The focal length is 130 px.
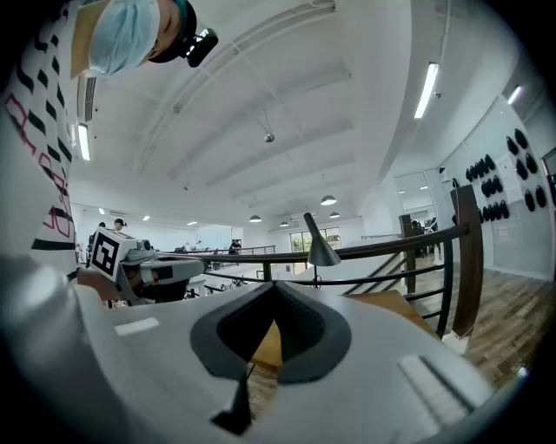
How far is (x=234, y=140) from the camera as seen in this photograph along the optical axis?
317.9cm

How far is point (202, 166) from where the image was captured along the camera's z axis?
3.941 metres

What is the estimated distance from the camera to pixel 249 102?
2.146 m

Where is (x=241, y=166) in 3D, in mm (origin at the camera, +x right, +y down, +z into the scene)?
(-1207, -1851, 4323)

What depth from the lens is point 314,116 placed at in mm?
2615

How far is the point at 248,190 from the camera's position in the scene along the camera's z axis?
230.81 inches

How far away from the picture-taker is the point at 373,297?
2.138 feet

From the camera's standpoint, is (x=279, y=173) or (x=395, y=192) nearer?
(x=395, y=192)

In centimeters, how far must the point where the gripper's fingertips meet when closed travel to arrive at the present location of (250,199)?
671.9

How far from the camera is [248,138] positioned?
3162 millimetres

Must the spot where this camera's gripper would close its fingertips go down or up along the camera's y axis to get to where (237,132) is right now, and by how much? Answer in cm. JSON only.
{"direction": "up", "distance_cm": 224.9}

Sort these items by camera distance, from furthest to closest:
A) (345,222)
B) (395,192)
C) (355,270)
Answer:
(345,222) → (395,192) → (355,270)

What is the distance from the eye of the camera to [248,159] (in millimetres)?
4030

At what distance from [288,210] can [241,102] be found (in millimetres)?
6059

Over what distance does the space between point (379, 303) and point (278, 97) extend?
3.354m

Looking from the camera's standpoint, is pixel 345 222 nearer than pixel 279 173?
No

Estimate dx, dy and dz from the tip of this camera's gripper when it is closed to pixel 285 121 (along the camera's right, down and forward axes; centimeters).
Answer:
(24.1, -240.7, 264.3)

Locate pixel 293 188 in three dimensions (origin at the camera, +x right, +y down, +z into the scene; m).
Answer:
(0.808, -1.411, 5.957)

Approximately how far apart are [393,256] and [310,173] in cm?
399.8

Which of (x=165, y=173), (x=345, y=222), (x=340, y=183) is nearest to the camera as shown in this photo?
(x=165, y=173)

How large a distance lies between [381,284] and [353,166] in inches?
168.88

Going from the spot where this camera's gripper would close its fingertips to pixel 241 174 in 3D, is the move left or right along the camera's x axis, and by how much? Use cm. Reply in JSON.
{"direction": "left", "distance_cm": 126.0}

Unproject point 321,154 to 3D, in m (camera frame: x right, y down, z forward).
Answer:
(1.509, -2.147, 4.002)

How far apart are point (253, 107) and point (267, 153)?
5.309 feet

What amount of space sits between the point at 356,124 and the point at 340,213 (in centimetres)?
518.9

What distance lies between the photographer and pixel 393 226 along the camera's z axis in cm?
259.0
